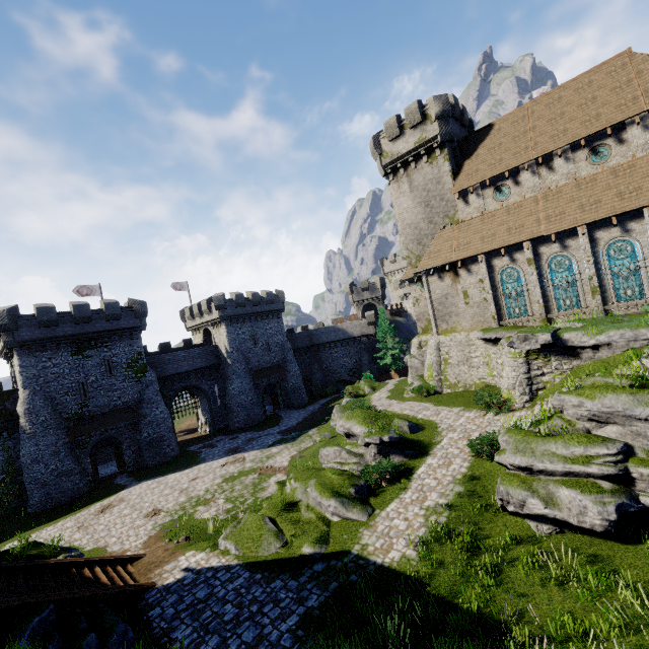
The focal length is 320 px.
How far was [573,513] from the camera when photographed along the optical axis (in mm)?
9508

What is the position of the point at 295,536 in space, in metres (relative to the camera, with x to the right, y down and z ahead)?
(-1.11, 8.18, 12.49)

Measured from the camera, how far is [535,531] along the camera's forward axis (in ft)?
34.2

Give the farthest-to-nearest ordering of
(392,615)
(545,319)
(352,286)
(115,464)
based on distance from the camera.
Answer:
1. (352,286)
2. (115,464)
3. (545,319)
4. (392,615)

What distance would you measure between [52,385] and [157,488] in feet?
45.1

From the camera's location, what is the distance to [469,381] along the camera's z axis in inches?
1001

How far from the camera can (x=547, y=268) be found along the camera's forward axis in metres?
22.0

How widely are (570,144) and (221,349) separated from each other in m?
40.5

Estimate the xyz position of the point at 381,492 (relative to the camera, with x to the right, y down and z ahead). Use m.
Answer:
(2.50, 7.32, 14.15)

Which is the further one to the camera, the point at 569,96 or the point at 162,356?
the point at 162,356

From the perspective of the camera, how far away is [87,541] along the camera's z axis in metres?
19.7

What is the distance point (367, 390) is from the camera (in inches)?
1436

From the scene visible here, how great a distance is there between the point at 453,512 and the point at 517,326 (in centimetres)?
1608

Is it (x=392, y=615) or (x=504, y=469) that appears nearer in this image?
(x=392, y=615)

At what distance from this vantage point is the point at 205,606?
1012cm

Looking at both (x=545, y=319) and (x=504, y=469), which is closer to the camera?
(x=504, y=469)

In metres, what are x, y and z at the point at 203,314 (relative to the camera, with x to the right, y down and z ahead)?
(-16.64, -1.32, 44.56)

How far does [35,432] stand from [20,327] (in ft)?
29.6

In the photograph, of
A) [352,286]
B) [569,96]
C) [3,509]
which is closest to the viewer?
[569,96]

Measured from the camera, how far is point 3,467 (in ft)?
92.0

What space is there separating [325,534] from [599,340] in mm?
16524

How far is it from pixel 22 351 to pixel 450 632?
35.6 m

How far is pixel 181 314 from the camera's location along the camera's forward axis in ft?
158
